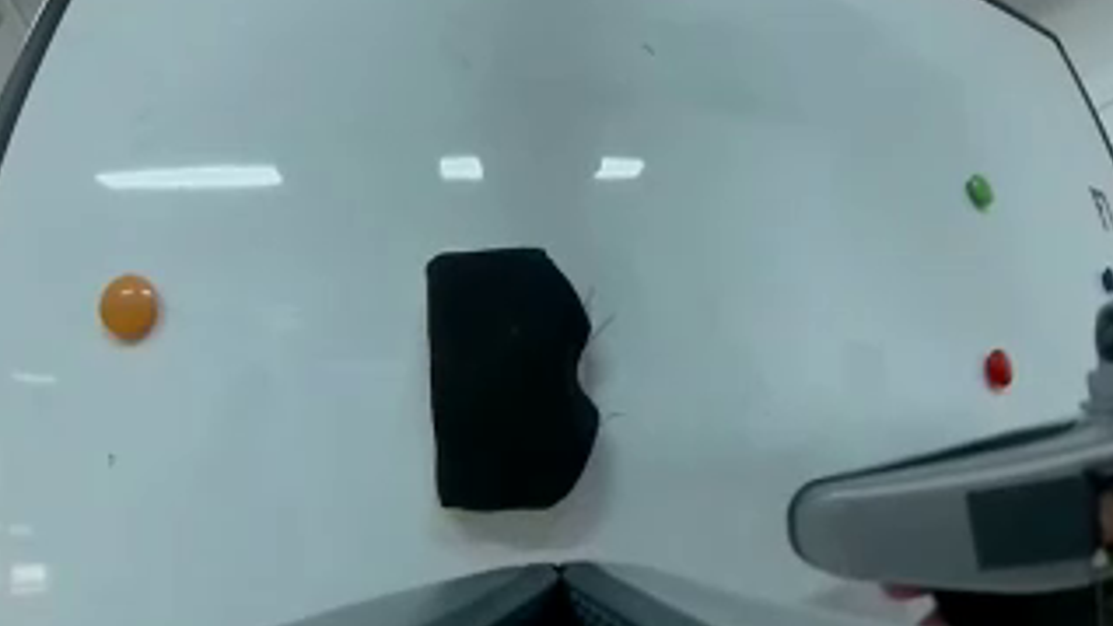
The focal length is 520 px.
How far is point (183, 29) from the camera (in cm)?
27.1
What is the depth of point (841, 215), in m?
0.32
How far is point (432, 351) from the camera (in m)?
0.24
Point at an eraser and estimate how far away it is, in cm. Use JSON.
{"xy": [509, 382], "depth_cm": 23.7}
